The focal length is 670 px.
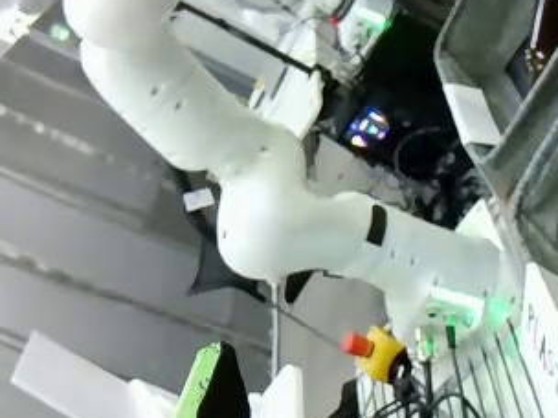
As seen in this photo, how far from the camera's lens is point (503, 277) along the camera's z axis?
0.830 meters

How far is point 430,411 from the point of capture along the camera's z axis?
873mm

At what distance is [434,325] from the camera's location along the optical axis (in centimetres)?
93.2

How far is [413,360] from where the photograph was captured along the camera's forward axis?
3.209 ft

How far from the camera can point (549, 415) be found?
24.11 inches
